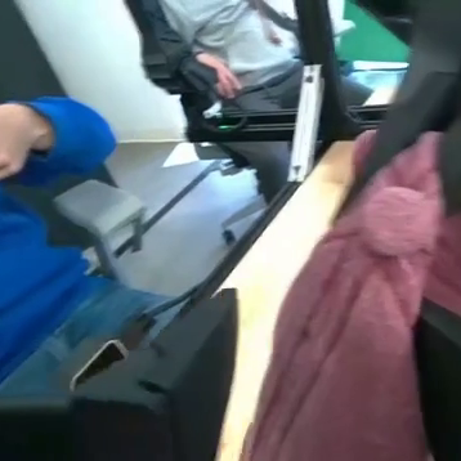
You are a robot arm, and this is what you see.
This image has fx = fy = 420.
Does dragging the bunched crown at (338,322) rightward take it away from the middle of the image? yes
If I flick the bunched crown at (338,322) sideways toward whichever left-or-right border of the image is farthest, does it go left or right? left
